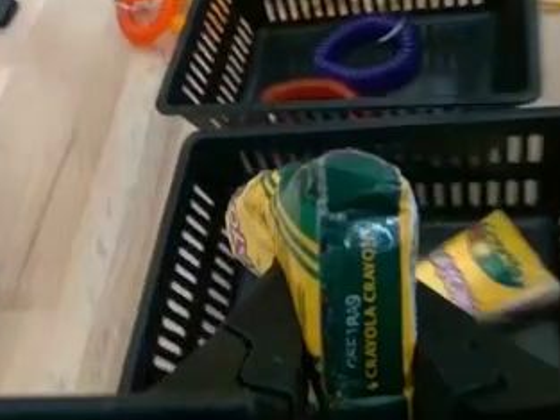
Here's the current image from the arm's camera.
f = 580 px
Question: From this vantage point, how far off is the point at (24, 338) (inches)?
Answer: Approx. 10.8 in.

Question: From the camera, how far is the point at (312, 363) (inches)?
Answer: Approx. 3.0 in.

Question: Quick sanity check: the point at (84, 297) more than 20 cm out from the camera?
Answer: Yes.

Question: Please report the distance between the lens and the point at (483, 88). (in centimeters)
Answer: Approx. 27.1 cm.

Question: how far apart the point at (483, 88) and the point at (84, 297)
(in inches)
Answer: Approx. 8.4 in.

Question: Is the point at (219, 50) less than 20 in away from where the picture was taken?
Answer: Yes.

